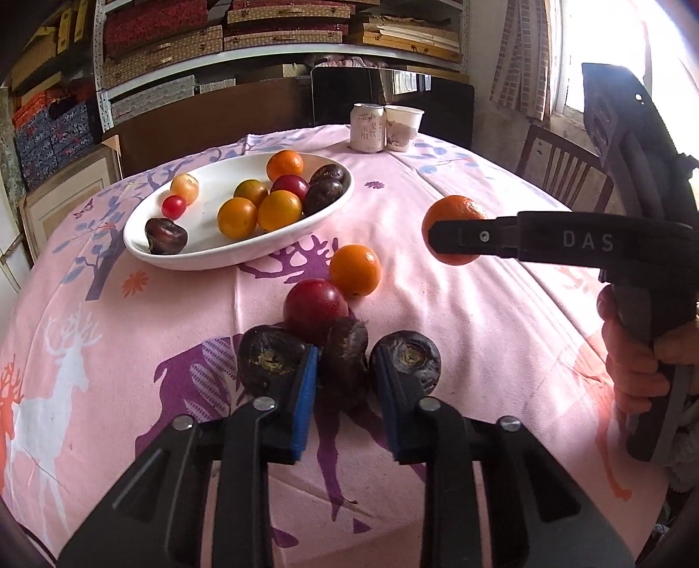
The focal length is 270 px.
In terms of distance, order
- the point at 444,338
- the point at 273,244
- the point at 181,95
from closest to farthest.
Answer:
the point at 444,338
the point at 273,244
the point at 181,95

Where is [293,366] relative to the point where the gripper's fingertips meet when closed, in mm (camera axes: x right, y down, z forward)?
(-27, 6, 3)

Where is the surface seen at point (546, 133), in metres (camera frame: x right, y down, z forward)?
(0.661, -0.510, 0.589)

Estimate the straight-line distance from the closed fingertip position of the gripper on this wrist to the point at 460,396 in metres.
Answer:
0.07

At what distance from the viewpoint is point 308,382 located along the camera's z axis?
0.315 feet

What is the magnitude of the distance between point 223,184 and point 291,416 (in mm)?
341

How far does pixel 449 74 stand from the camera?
3.473 feet

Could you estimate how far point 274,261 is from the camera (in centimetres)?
21.7

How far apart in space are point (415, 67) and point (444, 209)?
1393mm

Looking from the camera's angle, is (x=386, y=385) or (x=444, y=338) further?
(x=444, y=338)

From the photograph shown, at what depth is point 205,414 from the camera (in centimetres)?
12.5

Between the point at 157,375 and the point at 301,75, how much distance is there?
4.466 feet

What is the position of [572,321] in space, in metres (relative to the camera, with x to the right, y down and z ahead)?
(0.194, 0.029, 0.169)

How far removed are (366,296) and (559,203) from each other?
392mm

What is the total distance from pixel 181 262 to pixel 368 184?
25.0cm

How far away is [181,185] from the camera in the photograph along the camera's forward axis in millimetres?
267

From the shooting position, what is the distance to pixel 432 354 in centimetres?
13.9

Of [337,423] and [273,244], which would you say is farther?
[273,244]

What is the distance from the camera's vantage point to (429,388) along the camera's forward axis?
0.13m

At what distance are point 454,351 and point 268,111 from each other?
1175 millimetres

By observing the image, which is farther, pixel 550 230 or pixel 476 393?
pixel 476 393

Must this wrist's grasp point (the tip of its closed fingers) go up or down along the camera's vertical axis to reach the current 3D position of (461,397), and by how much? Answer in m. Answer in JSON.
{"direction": "down", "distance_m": 0.029}

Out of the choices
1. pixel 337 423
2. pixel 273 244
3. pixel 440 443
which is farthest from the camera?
pixel 273 244

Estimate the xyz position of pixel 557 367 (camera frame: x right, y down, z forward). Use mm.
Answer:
(150, 56, 141)

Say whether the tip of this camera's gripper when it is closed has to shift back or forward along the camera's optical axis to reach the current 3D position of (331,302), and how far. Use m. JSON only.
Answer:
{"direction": "forward", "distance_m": 0.019}

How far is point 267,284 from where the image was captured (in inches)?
7.82

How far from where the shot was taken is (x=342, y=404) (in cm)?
12.2
